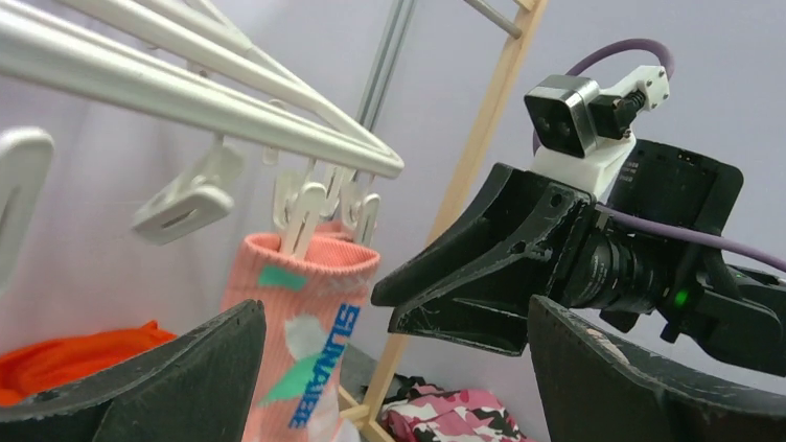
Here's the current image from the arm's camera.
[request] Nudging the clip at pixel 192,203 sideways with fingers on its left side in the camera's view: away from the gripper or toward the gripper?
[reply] Toward the gripper.
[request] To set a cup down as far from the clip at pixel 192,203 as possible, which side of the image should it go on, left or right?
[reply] Right.
